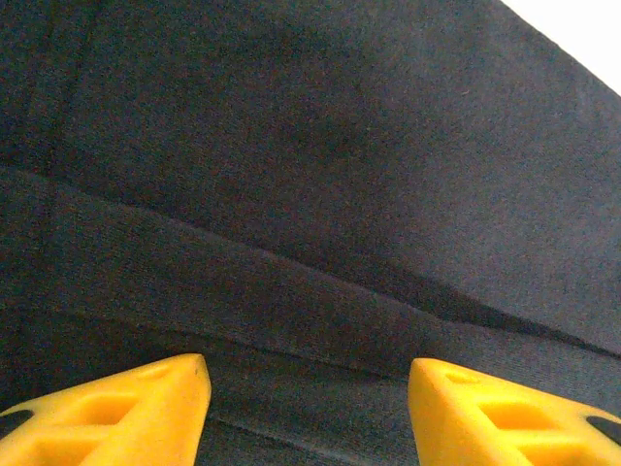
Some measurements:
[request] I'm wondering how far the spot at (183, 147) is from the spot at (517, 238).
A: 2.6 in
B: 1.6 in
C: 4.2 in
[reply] C
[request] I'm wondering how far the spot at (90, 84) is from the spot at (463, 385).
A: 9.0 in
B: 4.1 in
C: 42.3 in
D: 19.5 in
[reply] B
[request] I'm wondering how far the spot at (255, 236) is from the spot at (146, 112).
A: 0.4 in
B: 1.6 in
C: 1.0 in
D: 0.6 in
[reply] B
